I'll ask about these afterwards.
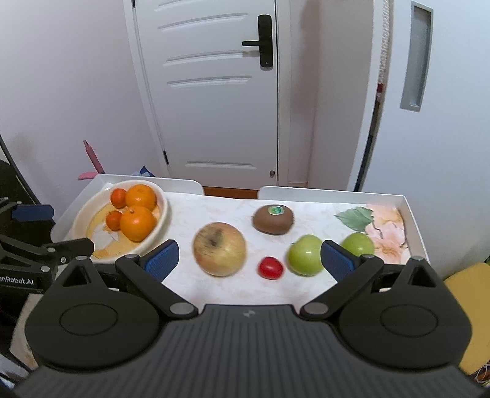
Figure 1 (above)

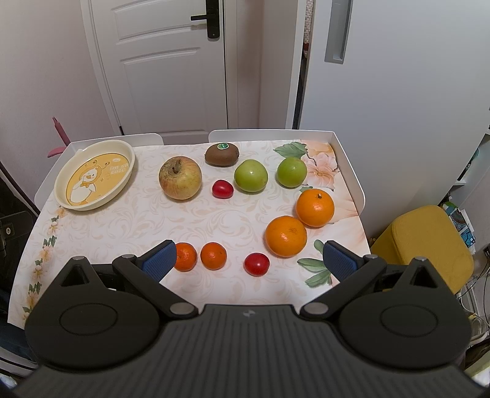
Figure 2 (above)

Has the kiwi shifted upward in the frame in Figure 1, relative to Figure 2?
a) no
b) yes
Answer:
a)
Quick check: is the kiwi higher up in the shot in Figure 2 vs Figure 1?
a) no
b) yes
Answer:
b)
